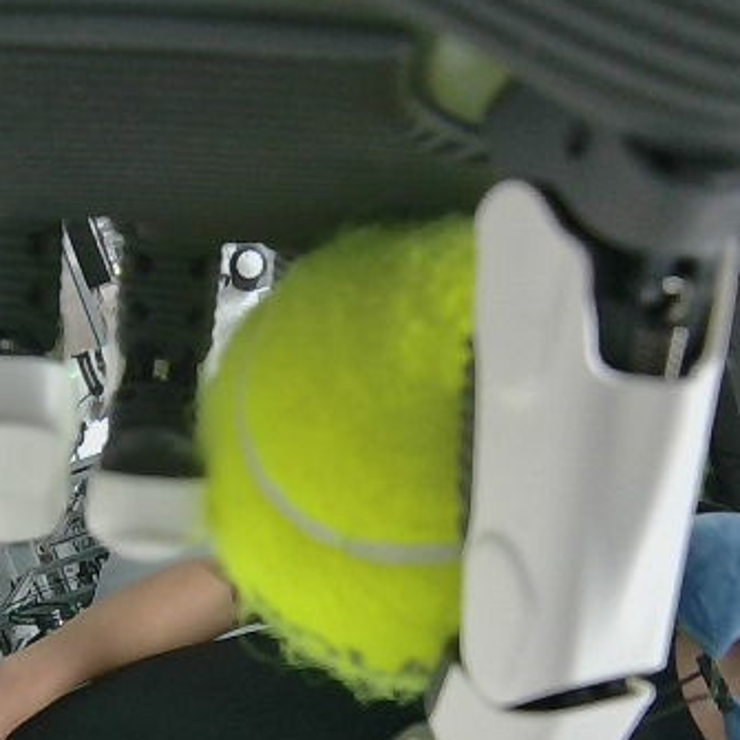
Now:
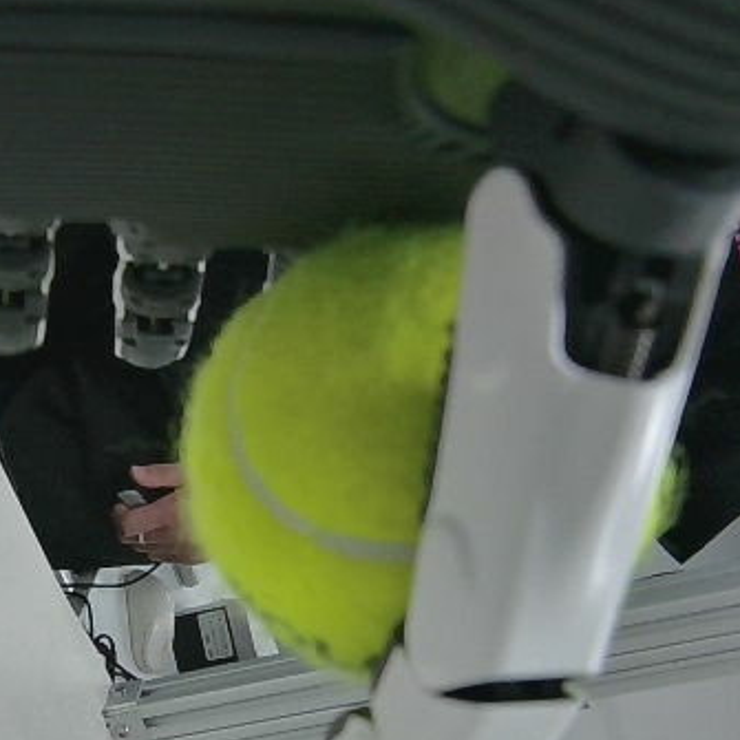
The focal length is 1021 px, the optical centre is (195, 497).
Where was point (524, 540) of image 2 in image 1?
moved
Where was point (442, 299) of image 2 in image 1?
moved
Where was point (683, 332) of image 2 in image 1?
on the gripper
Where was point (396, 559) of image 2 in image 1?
moved
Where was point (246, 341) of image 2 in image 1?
moved
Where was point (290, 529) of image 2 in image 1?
moved
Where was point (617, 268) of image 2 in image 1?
on the gripper
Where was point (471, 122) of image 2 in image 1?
on the gripper
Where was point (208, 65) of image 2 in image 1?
on the gripper
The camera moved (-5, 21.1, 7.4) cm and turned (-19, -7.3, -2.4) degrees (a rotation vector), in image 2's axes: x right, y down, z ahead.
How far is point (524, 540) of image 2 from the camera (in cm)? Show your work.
In image 1: it moved, so can't triangulate
Depth ≈ 8.6 cm
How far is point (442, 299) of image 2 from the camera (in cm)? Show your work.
In image 1: it moved, so can't triangulate
Depth ≈ 9.8 cm
